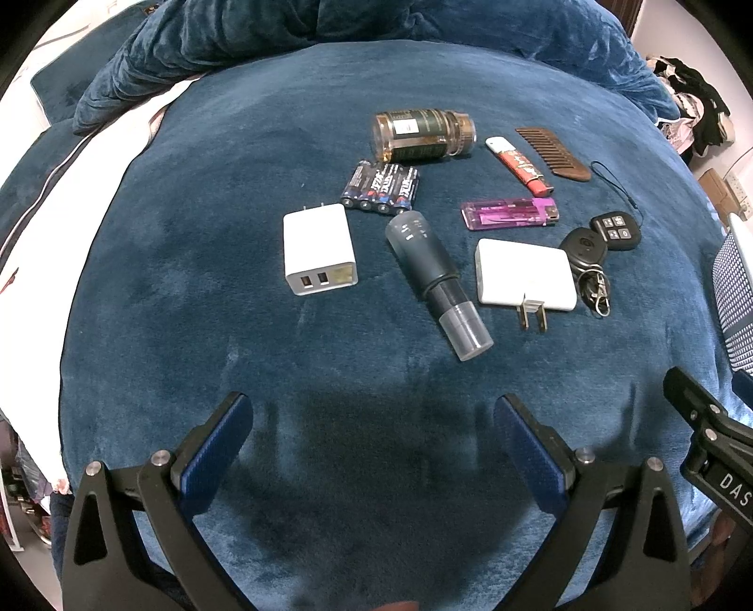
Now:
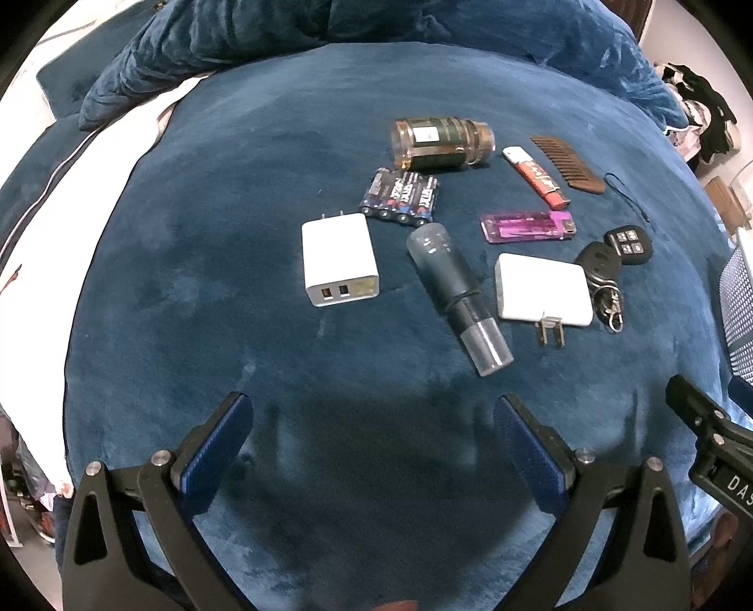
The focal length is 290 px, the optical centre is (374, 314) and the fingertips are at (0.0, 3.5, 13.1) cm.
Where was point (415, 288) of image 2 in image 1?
[395, 275]
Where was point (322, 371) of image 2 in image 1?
[303, 358]
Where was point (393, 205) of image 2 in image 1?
[373, 196]
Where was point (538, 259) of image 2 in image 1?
[519, 244]
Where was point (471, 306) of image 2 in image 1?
[448, 290]
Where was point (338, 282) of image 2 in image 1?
[317, 269]
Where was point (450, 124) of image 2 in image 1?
[430, 116]
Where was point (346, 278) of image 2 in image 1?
[324, 265]
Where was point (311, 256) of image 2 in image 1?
[291, 246]
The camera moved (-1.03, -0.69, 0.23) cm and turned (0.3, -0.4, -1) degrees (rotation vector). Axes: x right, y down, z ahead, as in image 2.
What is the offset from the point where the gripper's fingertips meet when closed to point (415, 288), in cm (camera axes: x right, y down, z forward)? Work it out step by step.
Match in image 1: (395, 275)
Lens distortion: small
Corrected for the turn = (395, 275) rotated by (-0.3, 0.4, 1) degrees = (398, 277)
Shift in x = 398 − 415 = -17 px
Pixels from centre = 398 − 374 = 24 px
Depth = (focal length × move right − pixels from centre × move ahead) ÷ shift = (290 × (-1.03) − 24 × 0.23) ÷ (-17) = (-298.7 − 5.52) ÷ (-17) = -304.22 ÷ (-17) = 17.9 cm
Right of the camera = (x − centre x) × depth ÷ focal length = (415 − 374) × 17.9 ÷ 290 = 2.5 cm
Down from the camera = (y − centre y) × depth ÷ focal length = (288 − 314) × 17.9 ÷ 290 = -1.6 cm
Offset = (right, down, depth) − fingertips = (2.5, -1.6, 17.9) − (0.0, 3.5, 13.1) = (2.5, -5.1, 4.8) cm
Would the fingertips close on that exact spot? no
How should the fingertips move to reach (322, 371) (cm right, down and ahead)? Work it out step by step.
Match in image 1: (303, 358)
Lens distortion: small
Corrected for the turn = (303, 358) rotated by (-0.3, 0.4, 1) degrees = (304, 358)
Shift in x = 304 − 322 = -18 px
Pixels from centre = 304 − 374 = -70 px
Depth = (focal length × move right − pixels from centre × move ahead) ÷ shift = (290 × (-1.03) − (-70) × 0.23) ÷ (-18) = (-298.7 − (-16.1)) ÷ (-18) = -282.6 ÷ (-18) = 15.7 cm
Right of the camera = (x − centre x) × depth ÷ focal length = (322 − 374) × 15.7 ÷ 290 = -2.8 cm
Down from the camera = (y − centre y) × depth ÷ focal length = (371 − 314) × 15.7 ÷ 290 = 3.1 cm
Offset = (right, down, depth) − fingertips = (-2.8, 3.1, 15.7) − (0.0, 3.5, 13.1) = (-2.8, -0.4, 2.6) cm
Would the fingertips close on that exact spot? no
